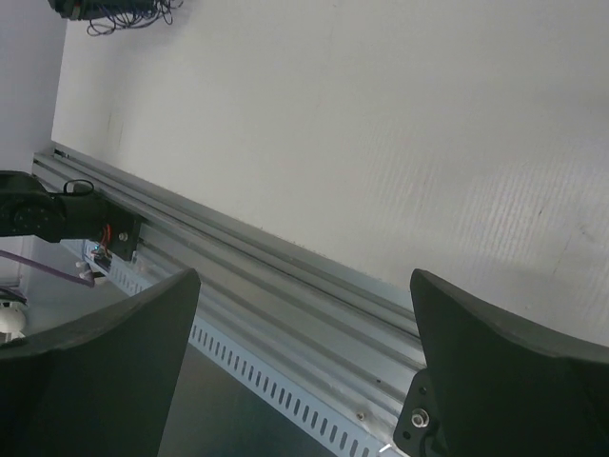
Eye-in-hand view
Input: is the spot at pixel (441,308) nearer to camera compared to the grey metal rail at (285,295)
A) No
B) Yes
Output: B
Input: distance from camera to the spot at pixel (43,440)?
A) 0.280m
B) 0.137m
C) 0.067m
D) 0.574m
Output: C
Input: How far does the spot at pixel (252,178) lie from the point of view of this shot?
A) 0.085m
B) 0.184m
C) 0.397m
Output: C
